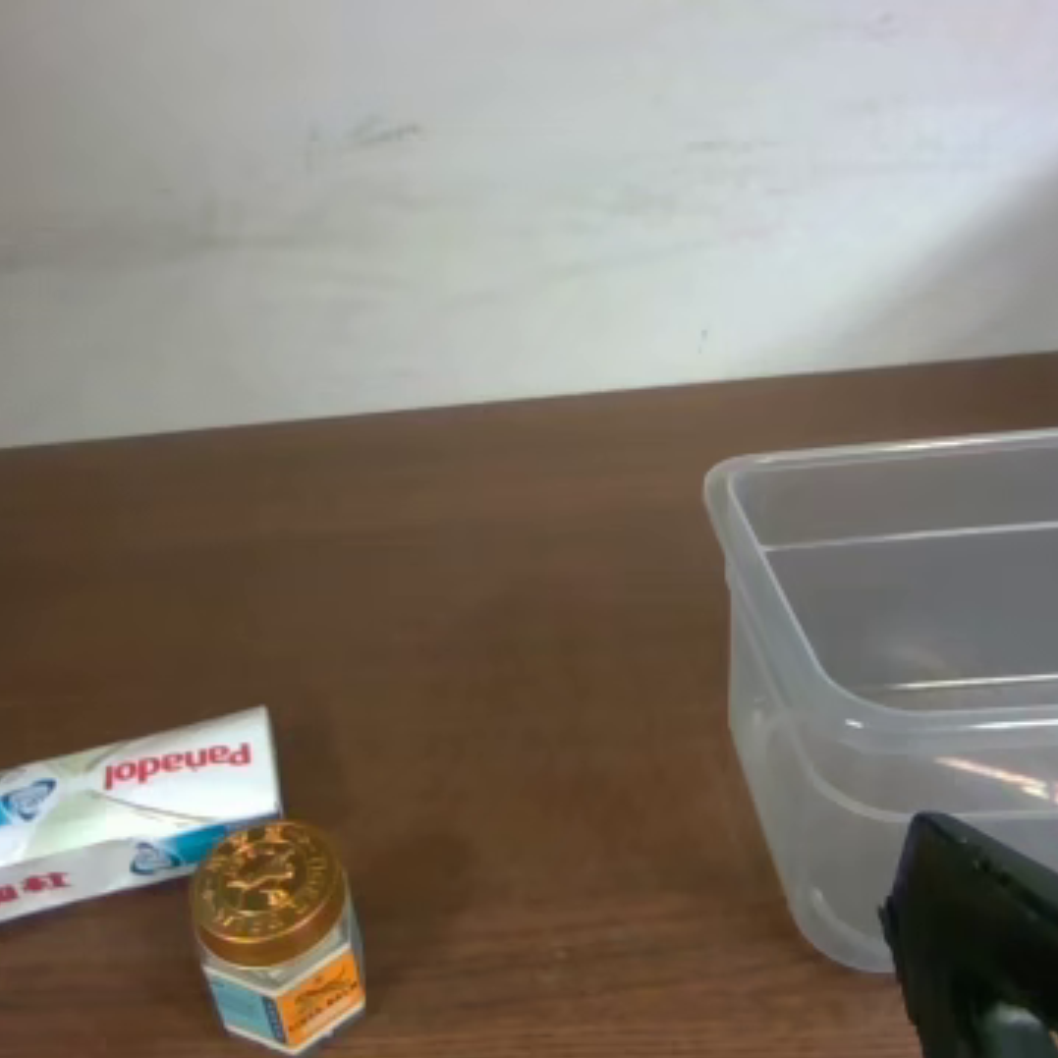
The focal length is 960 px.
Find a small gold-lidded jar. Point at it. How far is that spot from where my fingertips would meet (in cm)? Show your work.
Where the fingertips would meet: pixel (430, 871), depth ≈ 9.5 cm
Small gold-lidded jar: pixel (275, 926), depth ≈ 23.4 cm
Ahead = object depth - fingertip depth = 23.4 - 9.5 = 13.9 cm
Right of the fingertips ≈ -3.9 cm
Down from the fingertips ≈ 6.3 cm
Straight-line distance = √(ahead² + right² + down²) = √(13.9² + (-3.9)² + 6.3²) = 15.8 cm
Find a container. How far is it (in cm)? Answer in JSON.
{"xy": [1056, 614], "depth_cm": 32.4}
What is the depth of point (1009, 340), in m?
0.606
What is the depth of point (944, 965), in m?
0.086
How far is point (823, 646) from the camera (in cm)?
33.1
